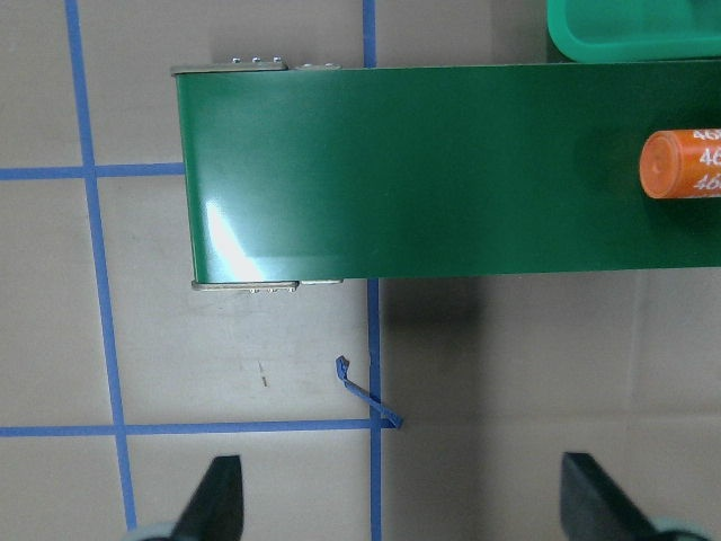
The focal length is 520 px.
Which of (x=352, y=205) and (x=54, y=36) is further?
(x=54, y=36)

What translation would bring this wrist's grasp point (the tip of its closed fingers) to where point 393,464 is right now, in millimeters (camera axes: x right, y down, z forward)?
(15, 128, 338)

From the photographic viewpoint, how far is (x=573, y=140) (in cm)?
37.3

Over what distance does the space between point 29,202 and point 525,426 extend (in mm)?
488

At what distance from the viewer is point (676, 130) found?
0.374 metres

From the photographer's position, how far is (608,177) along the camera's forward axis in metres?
0.379

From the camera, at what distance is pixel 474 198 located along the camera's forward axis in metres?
0.379

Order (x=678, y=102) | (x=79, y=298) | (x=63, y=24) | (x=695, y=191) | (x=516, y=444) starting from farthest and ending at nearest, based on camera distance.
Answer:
1. (x=516, y=444)
2. (x=79, y=298)
3. (x=63, y=24)
4. (x=678, y=102)
5. (x=695, y=191)

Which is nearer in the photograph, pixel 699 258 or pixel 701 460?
pixel 699 258

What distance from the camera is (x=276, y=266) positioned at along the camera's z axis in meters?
0.387

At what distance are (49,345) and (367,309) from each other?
0.954 ft

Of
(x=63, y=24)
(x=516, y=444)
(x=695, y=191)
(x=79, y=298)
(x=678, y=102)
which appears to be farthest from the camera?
(x=516, y=444)

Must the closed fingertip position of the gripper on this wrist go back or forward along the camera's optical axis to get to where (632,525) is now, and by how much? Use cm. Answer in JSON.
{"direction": "back", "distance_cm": 5.0}

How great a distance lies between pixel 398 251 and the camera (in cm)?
38.6

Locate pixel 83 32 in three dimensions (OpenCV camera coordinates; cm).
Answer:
(-22.9, -19.4, 42.2)

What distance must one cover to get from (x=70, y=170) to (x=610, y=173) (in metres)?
0.433

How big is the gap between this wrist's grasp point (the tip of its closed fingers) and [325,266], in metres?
0.239

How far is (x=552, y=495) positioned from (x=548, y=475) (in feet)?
0.075

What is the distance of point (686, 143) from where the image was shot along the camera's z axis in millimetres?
329

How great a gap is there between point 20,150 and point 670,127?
1.689 ft

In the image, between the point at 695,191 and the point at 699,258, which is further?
the point at 699,258

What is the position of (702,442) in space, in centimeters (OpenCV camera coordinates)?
(32.4, 16.6, 49.9)

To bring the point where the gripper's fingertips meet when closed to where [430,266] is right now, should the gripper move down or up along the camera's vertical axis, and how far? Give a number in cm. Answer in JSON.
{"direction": "up", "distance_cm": 6.1}

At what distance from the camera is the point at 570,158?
1.232ft

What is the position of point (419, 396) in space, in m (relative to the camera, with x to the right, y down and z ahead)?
(0.051, 0.118, 0.486)

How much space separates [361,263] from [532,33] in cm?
23.9

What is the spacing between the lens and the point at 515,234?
385mm
